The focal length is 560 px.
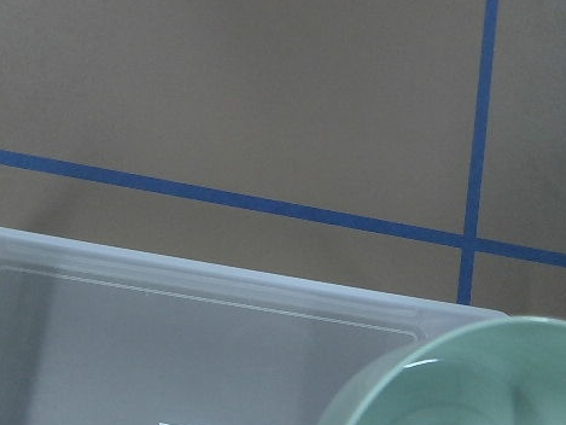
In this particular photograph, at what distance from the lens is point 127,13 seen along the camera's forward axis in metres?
0.405

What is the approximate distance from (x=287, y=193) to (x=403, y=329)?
4.95 inches

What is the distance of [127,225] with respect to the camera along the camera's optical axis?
38.0 centimetres

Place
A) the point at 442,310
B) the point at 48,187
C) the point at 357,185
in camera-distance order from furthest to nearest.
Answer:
1. the point at 357,185
2. the point at 48,187
3. the point at 442,310

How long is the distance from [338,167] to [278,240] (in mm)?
70

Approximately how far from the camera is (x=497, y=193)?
0.427 m

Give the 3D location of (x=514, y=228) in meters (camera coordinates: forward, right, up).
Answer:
(0.424, 0.172, -0.012)

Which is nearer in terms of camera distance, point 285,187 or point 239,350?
point 239,350

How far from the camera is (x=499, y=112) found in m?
0.438

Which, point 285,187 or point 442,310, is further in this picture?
point 285,187

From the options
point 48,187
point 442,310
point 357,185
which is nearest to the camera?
point 442,310

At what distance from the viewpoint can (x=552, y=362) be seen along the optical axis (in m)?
0.201

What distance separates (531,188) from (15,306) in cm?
37.8

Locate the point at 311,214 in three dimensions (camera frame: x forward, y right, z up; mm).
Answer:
(402, 21, -1)

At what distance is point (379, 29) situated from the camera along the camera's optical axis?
0.433 m

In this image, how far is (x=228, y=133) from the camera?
0.402m

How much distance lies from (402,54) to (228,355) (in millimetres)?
257

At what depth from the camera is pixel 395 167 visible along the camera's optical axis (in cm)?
41.7

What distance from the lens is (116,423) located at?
35.5 centimetres

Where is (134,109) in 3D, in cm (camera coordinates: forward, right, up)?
(39.4, -10.4, 7.3)

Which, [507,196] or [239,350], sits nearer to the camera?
[239,350]

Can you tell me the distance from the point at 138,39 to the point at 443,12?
23.3cm

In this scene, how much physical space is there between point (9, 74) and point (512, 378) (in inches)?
14.22
